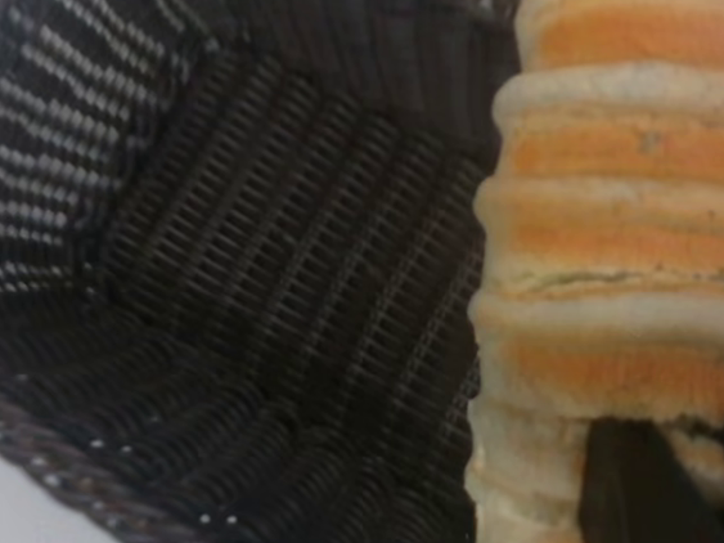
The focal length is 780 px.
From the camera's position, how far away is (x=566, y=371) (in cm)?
11.7

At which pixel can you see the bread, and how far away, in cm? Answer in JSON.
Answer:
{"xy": [634, 220], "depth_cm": 11.5}

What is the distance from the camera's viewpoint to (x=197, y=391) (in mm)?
307

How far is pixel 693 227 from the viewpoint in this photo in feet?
0.371

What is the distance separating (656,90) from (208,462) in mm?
199

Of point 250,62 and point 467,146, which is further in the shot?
point 250,62

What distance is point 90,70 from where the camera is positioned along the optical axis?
1.024 feet

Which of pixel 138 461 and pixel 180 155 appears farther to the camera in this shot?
pixel 180 155

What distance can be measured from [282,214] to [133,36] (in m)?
0.093

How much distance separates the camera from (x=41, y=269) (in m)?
0.332

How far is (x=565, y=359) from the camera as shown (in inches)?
4.61

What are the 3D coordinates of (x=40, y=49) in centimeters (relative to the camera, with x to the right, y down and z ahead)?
(-11.8, -8.1, 28.9)

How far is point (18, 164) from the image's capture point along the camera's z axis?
304 mm

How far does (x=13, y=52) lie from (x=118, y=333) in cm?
11.5

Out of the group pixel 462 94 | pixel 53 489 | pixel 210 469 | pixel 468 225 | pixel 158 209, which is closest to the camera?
pixel 53 489

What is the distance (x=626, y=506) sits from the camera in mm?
97

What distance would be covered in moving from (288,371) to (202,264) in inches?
2.48

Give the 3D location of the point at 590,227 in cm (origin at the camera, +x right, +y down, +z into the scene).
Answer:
(3.4, -0.7, 11.6)
